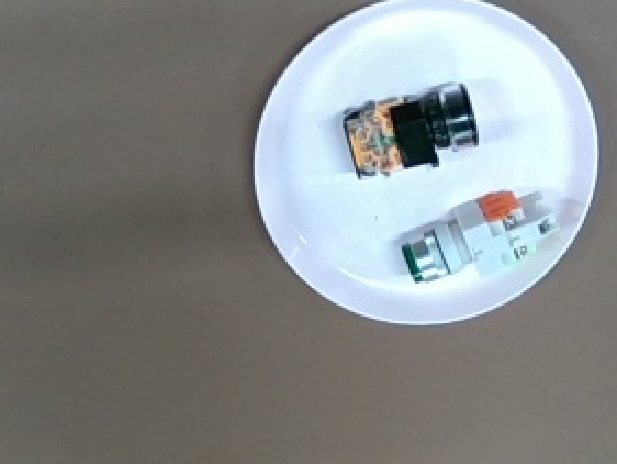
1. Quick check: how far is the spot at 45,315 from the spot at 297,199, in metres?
0.170 m
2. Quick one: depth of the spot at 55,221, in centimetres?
48.9 cm
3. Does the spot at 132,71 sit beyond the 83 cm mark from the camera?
no
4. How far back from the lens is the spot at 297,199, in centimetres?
47.6 cm
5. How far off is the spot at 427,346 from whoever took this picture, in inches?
20.3 in
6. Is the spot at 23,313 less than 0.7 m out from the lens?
yes
